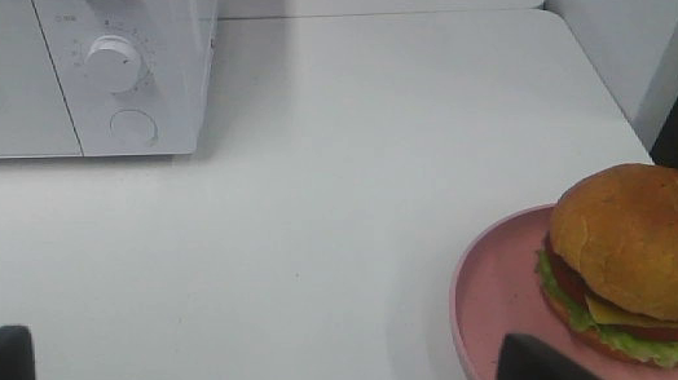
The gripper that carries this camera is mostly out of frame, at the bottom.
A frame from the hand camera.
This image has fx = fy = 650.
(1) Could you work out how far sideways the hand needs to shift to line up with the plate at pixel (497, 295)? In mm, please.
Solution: 154 to the right
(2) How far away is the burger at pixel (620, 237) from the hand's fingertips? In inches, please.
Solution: 11.8
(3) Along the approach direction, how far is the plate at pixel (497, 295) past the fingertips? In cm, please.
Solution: 27.4
